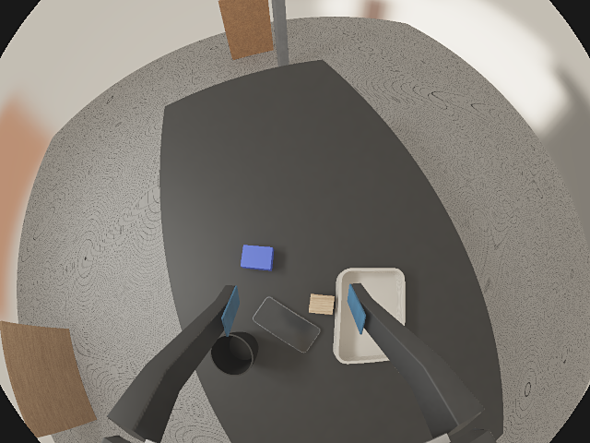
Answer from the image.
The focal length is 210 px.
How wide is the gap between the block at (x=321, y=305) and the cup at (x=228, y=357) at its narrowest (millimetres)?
132 millimeters

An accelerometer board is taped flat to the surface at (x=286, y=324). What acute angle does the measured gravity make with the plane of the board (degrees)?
90°

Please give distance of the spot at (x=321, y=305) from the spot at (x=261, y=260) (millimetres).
164 millimeters

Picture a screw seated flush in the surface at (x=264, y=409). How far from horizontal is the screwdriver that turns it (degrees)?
90°

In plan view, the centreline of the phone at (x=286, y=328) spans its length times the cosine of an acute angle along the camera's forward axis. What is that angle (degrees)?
52°

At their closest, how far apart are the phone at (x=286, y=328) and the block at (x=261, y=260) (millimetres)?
61 millimeters

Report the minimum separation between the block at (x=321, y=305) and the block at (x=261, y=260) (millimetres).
105 millimeters

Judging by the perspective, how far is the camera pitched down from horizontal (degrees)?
69°

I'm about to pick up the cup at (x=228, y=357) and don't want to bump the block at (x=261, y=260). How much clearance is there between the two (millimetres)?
147 millimeters

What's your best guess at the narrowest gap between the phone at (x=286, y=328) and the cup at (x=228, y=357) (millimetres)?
31 millimeters

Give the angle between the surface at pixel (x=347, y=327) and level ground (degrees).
0°

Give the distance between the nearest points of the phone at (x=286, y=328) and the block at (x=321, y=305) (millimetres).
19 millimeters

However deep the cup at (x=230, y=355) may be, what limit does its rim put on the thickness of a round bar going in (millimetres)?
82 millimeters

